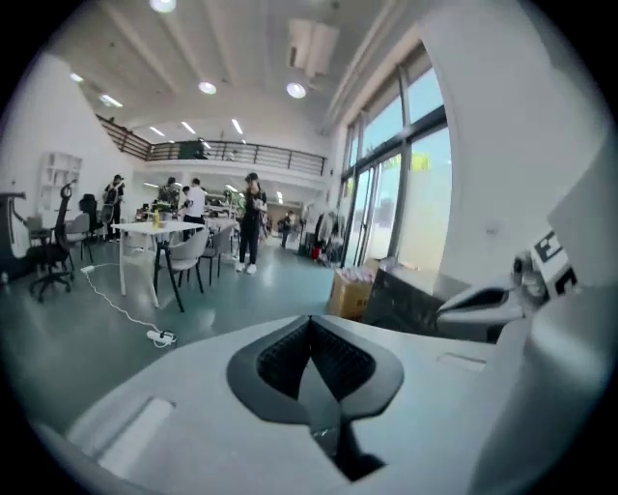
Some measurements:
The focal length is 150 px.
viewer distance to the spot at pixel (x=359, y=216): 323.6 centimeters
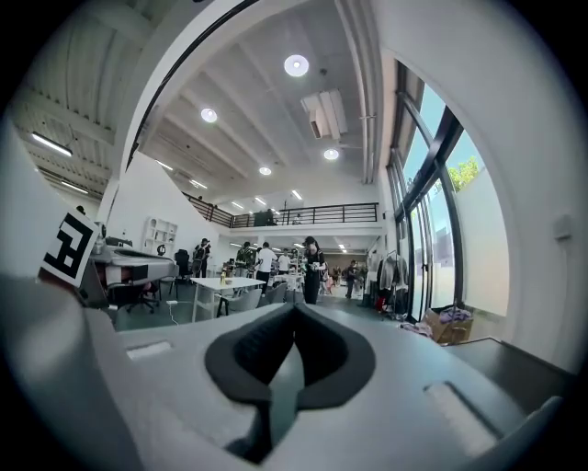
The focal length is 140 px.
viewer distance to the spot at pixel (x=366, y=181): 555.5 centimeters
